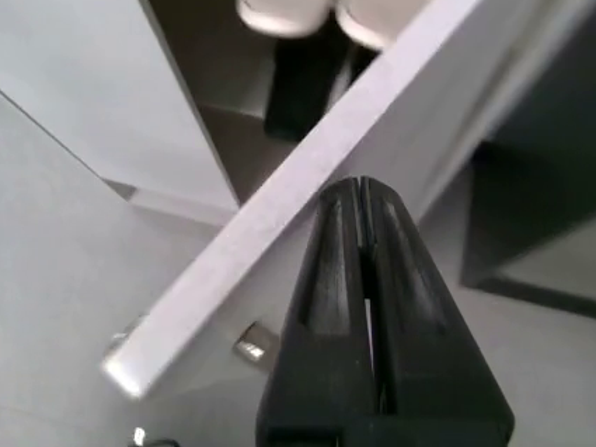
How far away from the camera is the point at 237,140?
0.890 m

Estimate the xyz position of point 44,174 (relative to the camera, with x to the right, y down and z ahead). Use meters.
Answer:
(-0.566, -0.111, 1.056)

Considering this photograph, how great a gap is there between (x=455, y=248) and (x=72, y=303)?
0.832 meters

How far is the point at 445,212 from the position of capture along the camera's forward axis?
40.61 inches

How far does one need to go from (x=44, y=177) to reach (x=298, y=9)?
87.4 cm

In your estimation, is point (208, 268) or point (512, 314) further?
point (512, 314)

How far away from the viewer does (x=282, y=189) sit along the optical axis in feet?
0.537

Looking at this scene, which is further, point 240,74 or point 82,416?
point 82,416

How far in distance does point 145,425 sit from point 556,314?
0.875m

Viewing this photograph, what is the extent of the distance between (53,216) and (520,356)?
1039mm

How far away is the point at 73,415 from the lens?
95.4 cm

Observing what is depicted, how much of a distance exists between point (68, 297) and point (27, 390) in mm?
198

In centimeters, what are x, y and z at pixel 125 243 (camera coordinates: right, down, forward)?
(-36.6, 4.1, 99.9)

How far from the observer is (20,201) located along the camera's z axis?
1.045 metres

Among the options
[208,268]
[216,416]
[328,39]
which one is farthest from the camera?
[216,416]

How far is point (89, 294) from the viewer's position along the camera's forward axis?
0.991 m

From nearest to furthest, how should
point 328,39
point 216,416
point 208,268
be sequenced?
point 208,268, point 328,39, point 216,416

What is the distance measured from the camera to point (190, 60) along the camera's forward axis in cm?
66.8

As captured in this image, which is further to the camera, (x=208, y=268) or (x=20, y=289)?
(x=20, y=289)

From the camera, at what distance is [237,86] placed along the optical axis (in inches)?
25.71

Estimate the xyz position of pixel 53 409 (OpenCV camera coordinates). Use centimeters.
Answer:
(-49.2, 37.7, 95.8)

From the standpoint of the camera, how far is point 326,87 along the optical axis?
0.634m

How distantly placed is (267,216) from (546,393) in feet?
3.213
